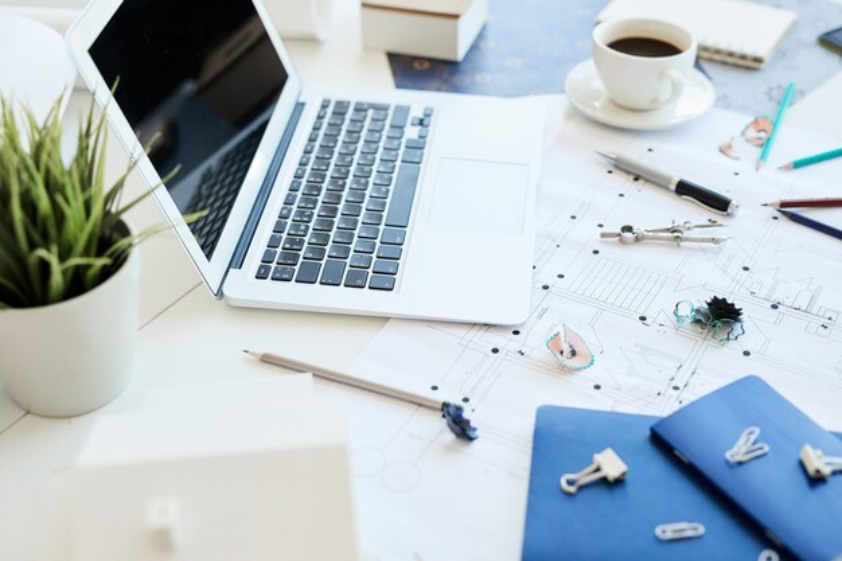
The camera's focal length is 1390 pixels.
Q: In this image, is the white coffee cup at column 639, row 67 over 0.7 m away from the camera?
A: Yes.
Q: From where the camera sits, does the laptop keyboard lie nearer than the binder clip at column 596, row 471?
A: No.
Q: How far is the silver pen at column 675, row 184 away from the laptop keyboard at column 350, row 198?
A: 0.31 m.
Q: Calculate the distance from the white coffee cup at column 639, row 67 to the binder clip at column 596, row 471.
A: 0.49 m.
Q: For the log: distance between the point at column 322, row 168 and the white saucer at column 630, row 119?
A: 0.32 m.
